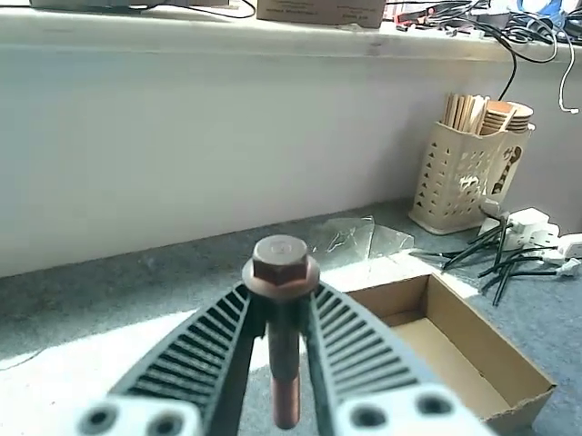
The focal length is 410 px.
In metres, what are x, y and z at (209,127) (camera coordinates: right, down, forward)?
(-0.096, -0.105, 0.484)

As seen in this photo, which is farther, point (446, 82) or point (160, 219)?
point (446, 82)

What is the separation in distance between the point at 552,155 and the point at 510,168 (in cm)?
30.7

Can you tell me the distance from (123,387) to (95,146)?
0.405 metres

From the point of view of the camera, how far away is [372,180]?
66.3 centimetres

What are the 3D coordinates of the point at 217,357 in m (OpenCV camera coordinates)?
(-0.017, 0.032, 0.095)

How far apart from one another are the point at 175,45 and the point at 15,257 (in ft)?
0.934

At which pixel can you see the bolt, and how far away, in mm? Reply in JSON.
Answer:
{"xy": [280, 267], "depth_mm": 114}

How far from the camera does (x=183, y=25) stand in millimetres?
387

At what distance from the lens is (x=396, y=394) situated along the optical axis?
0.249 ft

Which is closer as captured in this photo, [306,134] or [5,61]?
[5,61]

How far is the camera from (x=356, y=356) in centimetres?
9.1

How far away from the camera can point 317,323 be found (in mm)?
104

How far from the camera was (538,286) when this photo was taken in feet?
1.746

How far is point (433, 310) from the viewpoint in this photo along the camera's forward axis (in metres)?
0.441

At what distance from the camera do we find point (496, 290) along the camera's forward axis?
20.29 inches

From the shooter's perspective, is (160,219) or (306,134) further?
(306,134)

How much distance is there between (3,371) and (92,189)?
195mm
